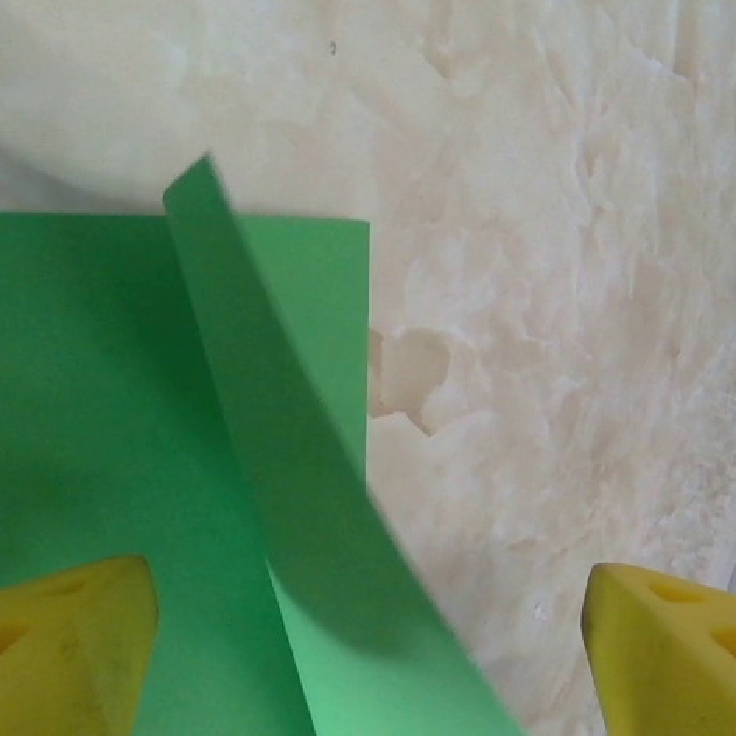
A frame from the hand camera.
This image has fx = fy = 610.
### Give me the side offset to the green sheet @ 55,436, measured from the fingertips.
5.1cm left, more or less.

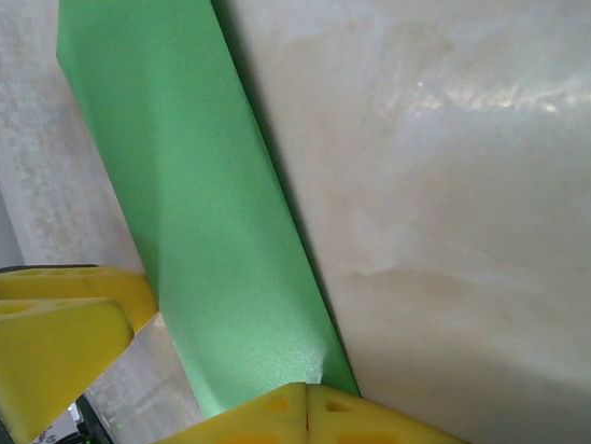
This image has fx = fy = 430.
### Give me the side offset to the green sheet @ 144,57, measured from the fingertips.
4.0cm left, more or less.

